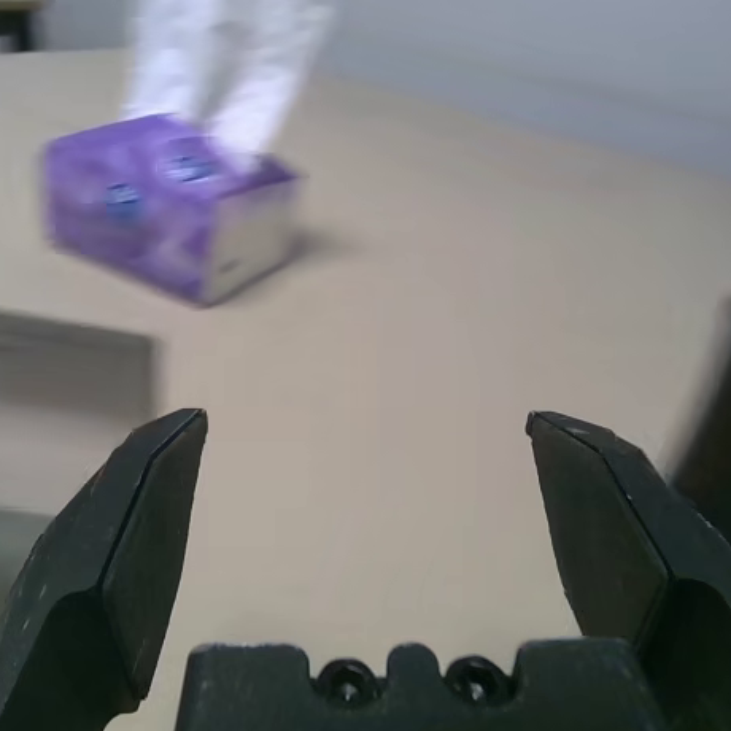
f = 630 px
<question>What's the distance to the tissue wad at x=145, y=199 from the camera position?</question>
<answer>33.6 centimeters</answer>
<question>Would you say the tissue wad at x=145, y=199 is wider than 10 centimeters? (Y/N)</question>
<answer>N</answer>
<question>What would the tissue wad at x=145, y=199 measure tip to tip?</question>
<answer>15.3 centimeters</answer>
